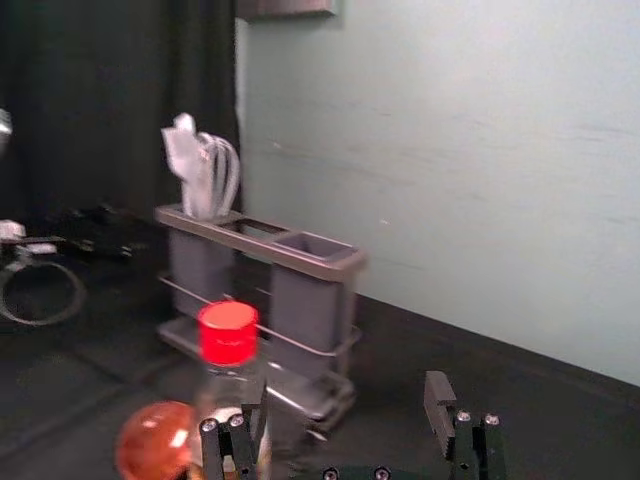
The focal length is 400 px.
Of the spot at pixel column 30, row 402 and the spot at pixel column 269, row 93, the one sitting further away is the spot at pixel column 269, row 93.
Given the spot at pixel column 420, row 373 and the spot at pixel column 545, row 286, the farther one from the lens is the spot at pixel column 545, row 286.
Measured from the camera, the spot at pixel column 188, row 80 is 0.942m away.
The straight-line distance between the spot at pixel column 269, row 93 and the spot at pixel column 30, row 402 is 0.822m.
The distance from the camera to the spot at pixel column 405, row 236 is 0.886m.
